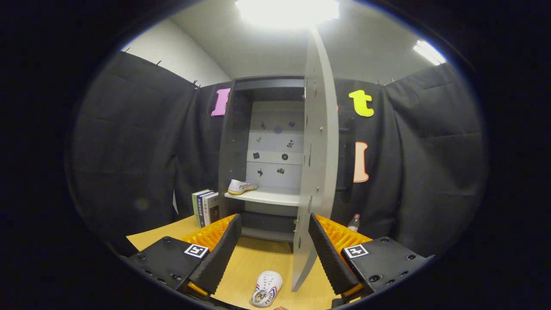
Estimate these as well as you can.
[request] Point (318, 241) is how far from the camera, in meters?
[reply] Around 0.104 meters.
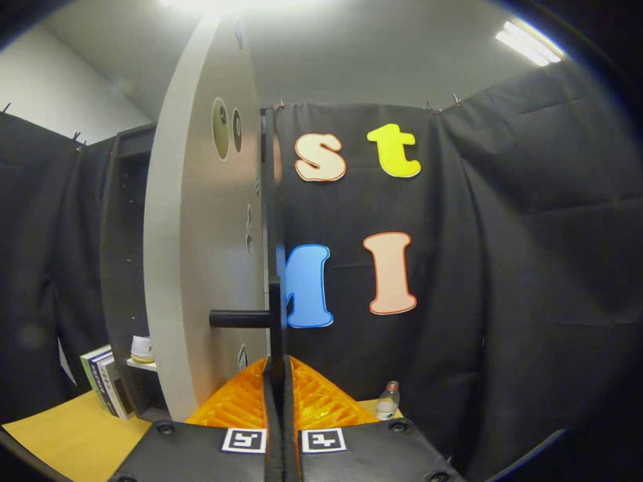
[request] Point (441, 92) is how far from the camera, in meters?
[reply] Around 1.621 meters.
